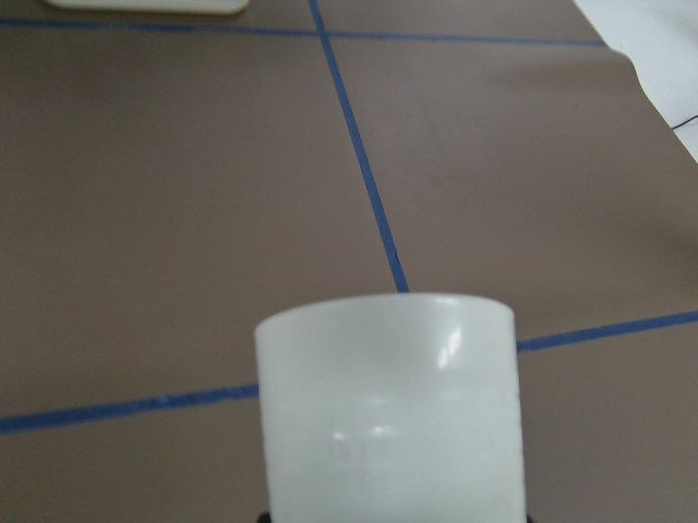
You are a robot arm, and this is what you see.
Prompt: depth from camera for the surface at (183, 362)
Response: Close to 34.2 centimeters.

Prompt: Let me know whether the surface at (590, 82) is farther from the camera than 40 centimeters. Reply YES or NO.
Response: YES.

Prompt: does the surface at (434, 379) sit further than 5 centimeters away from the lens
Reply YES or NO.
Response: YES.

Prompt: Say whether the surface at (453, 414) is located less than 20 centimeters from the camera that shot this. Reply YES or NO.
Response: YES.

